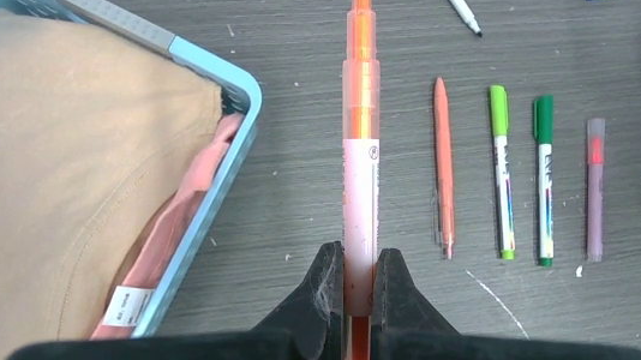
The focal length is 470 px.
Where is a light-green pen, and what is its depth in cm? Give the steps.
Location: (502, 169)
Edges: (497, 84), (508, 259)
Apparent size = √((508 − 497)² + (259 − 84)²) = 175 px
Real size ≈ 14.2 cm
Depth = focal length × real size ÷ apparent size = 470 × 14.2 ÷ 175 = 38.1 cm
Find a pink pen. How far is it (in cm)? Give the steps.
Location: (597, 191)
Edges: (595, 118), (595, 260)
Apparent size = 260 − 118 = 142 px
Real size ≈ 11.9 cm
Depth = focal length × real size ÷ apparent size = 470 × 11.9 ÷ 142 = 39.4 cm
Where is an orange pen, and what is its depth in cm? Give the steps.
Location: (444, 167)
Edges: (439, 77), (449, 258)
Apparent size = √((449 − 439)² + (258 − 77)²) = 181 px
Real size ≈ 14.5 cm
Depth = focal length × real size ÷ apparent size = 470 × 14.5 ÷ 181 = 37.7 cm
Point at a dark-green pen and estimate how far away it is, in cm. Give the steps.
Location: (543, 179)
Edges: (542, 96), (544, 265)
Apparent size = √((544 − 542)² + (265 − 96)²) = 169 px
Real size ≈ 13.9 cm
Depth = focal length × real size ÷ apparent size = 470 × 13.9 ÷ 169 = 38.7 cm
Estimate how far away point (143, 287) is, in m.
0.275
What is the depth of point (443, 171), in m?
0.372
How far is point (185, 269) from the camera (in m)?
0.338
